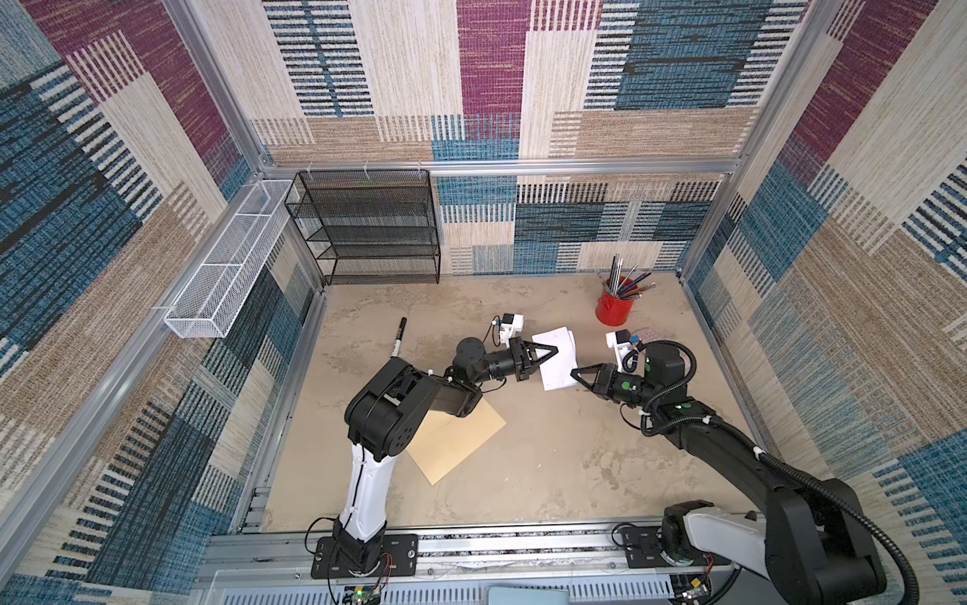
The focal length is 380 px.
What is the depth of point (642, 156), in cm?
96.0
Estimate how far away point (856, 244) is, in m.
0.678
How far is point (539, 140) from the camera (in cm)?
92.2
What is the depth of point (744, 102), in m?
0.863
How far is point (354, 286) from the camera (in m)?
1.215
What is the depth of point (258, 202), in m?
0.895
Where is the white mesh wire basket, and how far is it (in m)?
(210, 301), 0.715 m
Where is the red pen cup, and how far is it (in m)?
(612, 309), 1.066 m
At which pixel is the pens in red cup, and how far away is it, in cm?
(623, 285), 106.8 cm
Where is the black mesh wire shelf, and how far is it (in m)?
(358, 223), 1.109 m
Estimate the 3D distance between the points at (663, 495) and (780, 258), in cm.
58.7
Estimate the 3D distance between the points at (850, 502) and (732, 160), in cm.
83.1
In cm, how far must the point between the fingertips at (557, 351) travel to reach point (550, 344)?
2.2
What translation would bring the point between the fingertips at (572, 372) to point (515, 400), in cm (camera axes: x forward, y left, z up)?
12.1, 11.5, -8.8
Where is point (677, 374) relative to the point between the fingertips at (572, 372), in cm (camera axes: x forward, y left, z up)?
-17.6, -14.2, 2.2
